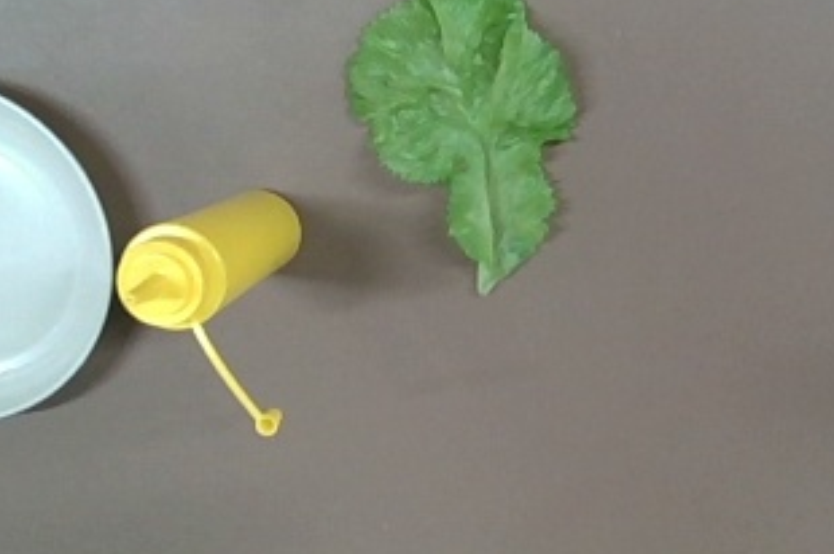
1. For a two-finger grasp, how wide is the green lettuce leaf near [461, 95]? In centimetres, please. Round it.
About 11 cm.
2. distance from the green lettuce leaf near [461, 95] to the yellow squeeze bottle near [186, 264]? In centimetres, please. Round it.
About 18 cm.
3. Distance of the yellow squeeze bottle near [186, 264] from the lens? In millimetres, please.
About 462 mm.
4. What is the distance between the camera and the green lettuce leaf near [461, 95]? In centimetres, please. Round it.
About 57 cm.
